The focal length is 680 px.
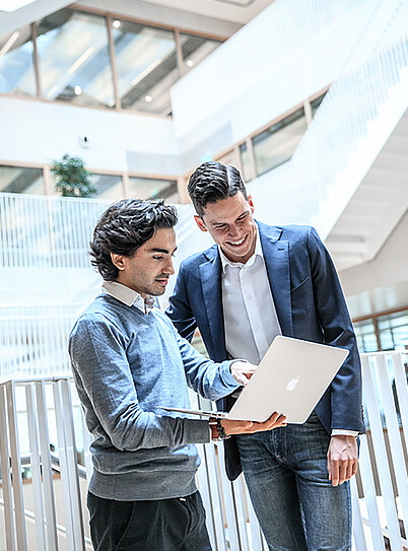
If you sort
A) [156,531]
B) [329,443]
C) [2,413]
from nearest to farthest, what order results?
[156,531]
[329,443]
[2,413]

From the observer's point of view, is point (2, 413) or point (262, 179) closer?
point (2, 413)

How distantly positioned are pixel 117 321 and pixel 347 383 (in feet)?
2.19

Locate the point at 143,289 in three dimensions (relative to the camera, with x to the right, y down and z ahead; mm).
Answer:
(-152, 36, 1709)

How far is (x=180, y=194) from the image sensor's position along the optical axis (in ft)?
38.1

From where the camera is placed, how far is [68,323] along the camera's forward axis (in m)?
7.89

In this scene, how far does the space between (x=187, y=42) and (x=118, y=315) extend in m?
11.1

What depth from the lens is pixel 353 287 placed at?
8465 millimetres

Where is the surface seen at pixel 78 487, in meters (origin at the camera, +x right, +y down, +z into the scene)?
(-0.41, 0.69, 2.20)

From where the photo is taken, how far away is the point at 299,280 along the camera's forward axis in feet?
6.19

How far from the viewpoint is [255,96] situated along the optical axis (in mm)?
10227

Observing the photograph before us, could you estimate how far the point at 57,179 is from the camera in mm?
10313

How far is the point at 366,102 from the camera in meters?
6.80

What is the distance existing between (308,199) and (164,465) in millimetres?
6121

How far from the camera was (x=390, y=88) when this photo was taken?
21.6 ft

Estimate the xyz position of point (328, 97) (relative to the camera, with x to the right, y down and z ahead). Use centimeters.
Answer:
(132, -188, 718)

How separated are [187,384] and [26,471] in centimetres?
612

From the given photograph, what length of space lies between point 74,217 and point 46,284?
1036 mm

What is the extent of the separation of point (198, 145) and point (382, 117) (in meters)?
4.95

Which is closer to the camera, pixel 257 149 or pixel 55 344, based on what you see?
pixel 55 344

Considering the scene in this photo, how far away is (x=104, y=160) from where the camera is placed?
35.6ft

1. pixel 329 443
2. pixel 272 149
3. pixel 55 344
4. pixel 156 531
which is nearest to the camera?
pixel 156 531
